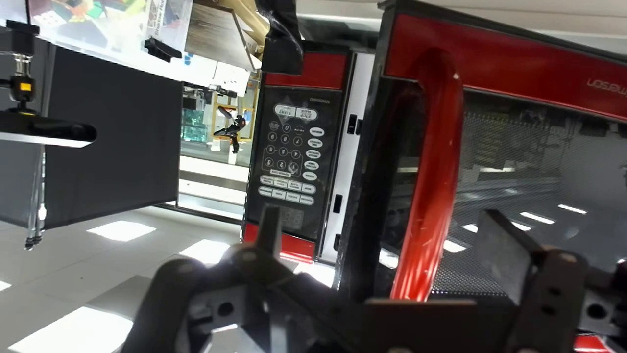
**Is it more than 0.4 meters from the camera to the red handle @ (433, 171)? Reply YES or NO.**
NO

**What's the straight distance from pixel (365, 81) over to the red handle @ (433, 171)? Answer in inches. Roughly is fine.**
9 inches

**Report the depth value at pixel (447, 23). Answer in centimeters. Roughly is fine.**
23 centimeters

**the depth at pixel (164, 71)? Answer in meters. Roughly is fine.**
1.06 meters

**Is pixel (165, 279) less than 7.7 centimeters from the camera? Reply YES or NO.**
NO

